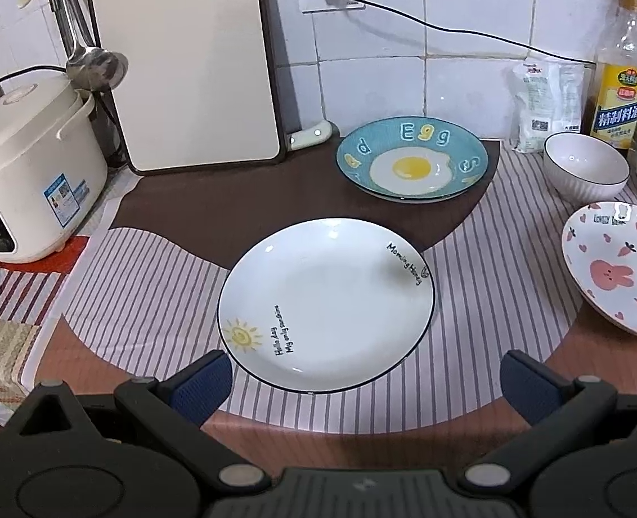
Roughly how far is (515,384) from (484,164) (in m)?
0.44

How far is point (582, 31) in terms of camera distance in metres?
0.45

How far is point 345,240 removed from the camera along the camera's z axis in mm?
452

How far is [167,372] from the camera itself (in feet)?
1.30

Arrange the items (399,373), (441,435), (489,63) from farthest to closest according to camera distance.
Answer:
(489,63) → (399,373) → (441,435)

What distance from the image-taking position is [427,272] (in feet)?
1.29

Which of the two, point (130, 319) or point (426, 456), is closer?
point (426, 456)

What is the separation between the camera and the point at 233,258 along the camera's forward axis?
491mm

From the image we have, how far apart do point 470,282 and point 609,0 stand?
0.46m

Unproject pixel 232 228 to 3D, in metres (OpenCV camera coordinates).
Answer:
(-0.110, -0.039, 0.529)

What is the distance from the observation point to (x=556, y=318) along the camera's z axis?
36.4cm

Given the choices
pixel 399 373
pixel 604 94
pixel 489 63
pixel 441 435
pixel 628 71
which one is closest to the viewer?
pixel 441 435

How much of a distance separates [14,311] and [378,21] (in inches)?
26.01

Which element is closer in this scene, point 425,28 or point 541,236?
point 541,236

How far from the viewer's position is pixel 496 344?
36.0 cm

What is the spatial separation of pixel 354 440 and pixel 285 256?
0.680ft

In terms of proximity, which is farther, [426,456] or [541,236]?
[541,236]

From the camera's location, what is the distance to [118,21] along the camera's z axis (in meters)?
0.50

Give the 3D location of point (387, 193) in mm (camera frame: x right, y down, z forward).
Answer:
(86, -82, 518)

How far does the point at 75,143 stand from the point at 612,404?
2.202 ft

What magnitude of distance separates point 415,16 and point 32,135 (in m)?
0.55

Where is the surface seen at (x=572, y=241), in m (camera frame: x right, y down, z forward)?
(0.276, -0.019, 0.402)

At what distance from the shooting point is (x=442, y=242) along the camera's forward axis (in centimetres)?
45.7
